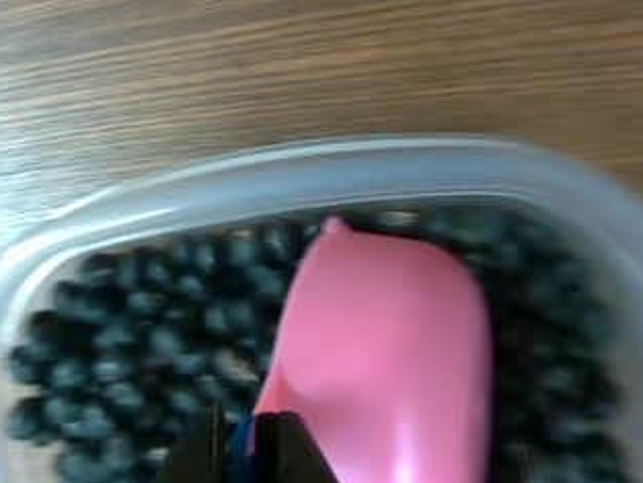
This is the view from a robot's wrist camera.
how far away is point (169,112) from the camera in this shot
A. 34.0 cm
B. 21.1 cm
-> B
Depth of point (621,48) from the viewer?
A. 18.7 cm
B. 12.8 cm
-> A
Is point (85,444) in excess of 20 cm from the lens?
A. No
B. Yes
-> A
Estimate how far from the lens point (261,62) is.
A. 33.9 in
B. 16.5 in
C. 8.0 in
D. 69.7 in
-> C
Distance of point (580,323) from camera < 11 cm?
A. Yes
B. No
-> B
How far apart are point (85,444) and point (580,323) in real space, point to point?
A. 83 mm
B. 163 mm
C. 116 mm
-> C
